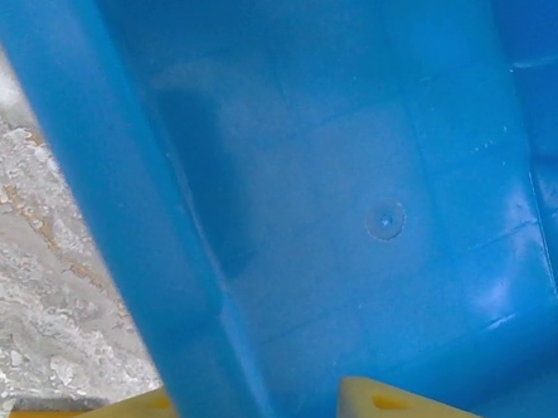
**What depth would a depth sensor at the camera report for the spot at 205,174, in mm? Number only.**
163

**Please verify whether the lens is less than 100 millimeters from the spot at 514,90.**
no

**The spot at 73,306 is how far from the camera, in mm? Number only.**
163

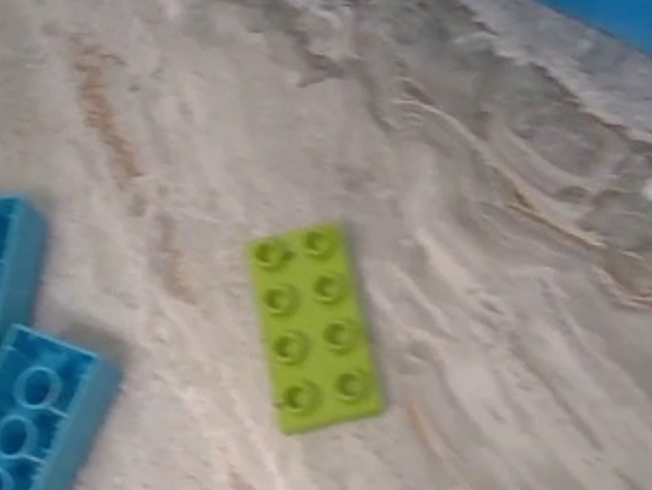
**What depth would a depth sensor at the camera report for the spot at 313,292, in mm? Number only.**
266

**Please verify whether the lens is less than 170 millimeters from the spot at 335,340.**
no

**The spot at 353,5 is how far from the camera, in mm? Number only.**
323

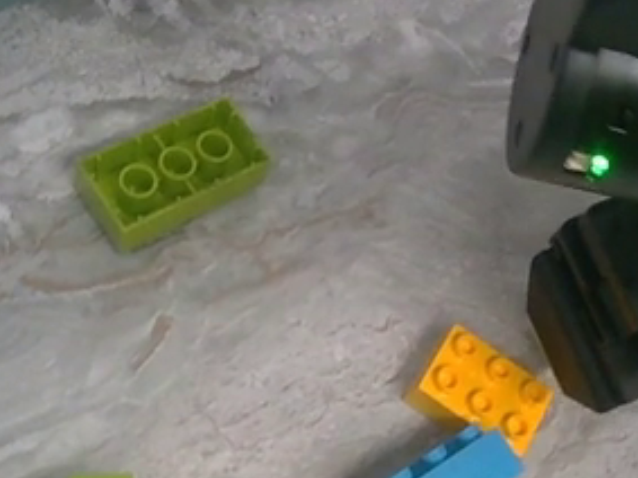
**What depth would a depth sensor at the camera report for the spot at 289,215, in mm? Number only.**
361

**Please verify whether the lens is less than 800 millimeters from the spot at 494,109.**
yes

**The spot at 111,411 is how far from the camera, in mm? Number only.**
311

